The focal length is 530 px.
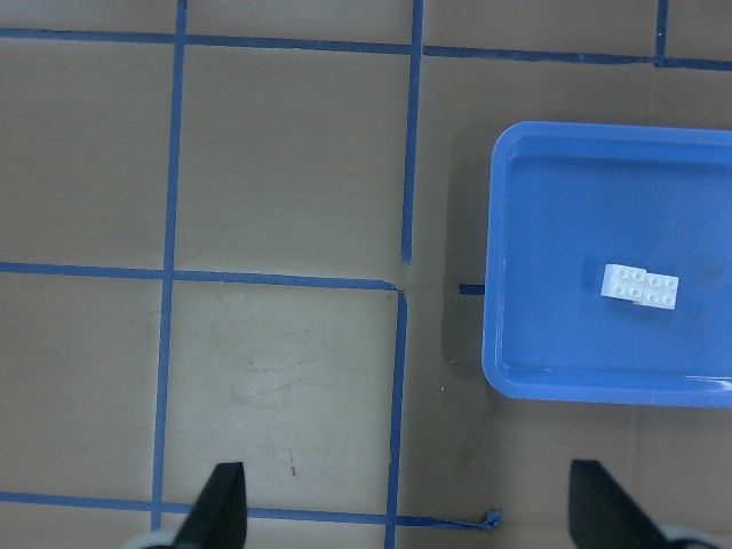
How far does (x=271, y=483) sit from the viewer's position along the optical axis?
54.5 cm

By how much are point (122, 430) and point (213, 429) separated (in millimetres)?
94

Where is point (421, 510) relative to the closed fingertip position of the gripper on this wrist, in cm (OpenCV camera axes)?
(4.1, 18.2, 38.3)

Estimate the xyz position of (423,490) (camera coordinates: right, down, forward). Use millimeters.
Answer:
(56, 218, 543)

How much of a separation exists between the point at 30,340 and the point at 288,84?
37.6 cm

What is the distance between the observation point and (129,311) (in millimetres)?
546

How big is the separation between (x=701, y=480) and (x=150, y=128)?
669 mm

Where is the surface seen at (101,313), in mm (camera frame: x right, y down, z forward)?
(-276, 38, 546)

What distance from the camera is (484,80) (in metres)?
0.540

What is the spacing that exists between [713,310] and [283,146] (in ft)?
1.536

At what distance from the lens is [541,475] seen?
0.541m

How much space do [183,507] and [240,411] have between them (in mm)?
116

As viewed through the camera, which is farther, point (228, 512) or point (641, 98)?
point (641, 98)

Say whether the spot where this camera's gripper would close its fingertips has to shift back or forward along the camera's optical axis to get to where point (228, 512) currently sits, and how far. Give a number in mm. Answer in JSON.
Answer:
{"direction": "back", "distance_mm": 33}

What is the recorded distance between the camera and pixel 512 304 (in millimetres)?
539

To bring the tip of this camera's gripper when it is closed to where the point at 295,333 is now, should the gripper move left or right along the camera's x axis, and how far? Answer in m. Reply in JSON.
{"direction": "left", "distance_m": 0.088}

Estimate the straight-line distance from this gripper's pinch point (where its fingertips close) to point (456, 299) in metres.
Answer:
0.391

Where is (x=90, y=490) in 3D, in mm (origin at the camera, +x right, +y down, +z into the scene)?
(-287, 221, 547)

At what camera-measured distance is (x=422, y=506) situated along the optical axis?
1.781 ft

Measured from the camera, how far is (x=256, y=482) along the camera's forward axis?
0.545 metres

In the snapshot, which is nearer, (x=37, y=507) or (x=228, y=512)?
(x=228, y=512)

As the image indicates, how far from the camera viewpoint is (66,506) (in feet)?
1.795

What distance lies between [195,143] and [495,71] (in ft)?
1.037

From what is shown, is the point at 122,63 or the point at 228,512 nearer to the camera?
the point at 228,512

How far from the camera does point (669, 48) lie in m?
0.539
